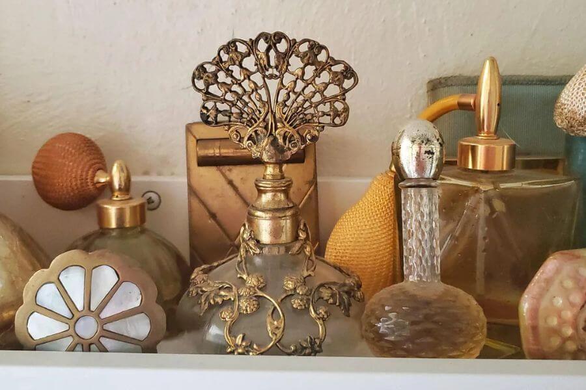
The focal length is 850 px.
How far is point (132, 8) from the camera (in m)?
0.578
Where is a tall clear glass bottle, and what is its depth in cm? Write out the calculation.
Location: (500, 216)
Endpoints: (492, 58), (512, 347)
Span in pixels = √((512 − 492)² + (347 − 58)²) = 290 px
True span ≈ 17.2 cm
Distance = focal length × true span / span in pixels = 850 × 17.2 / 290 = 50.4 cm
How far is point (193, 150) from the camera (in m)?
0.571
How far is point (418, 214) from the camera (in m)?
0.453
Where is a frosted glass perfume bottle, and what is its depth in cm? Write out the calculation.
Location: (274, 224)
Endpoints: (271, 351), (277, 32)
Span in pixels = √((277 − 271)² + (351 − 32)²) = 319 px
True span ≈ 17.4 cm
Distance = focal length × true span / span in pixels = 850 × 17.4 / 319 = 46.4 cm
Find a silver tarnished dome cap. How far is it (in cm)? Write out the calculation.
Location: (418, 151)
Endpoints: (418, 119), (418, 178)
Span in pixels = 178 − 119 = 59 px
True span ≈ 3.1 cm
Distance = focal length × true span / span in pixels = 850 × 3.1 / 59 = 44.7 cm
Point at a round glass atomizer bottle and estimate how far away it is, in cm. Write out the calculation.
Location: (116, 214)
Endpoints: (46, 142), (181, 294)
Span in pixels = √((181 − 46)² + (294 − 142)²) = 203 px
True span ≈ 13.0 cm
Distance = focal length × true span / span in pixels = 850 × 13.0 / 203 = 54.4 cm
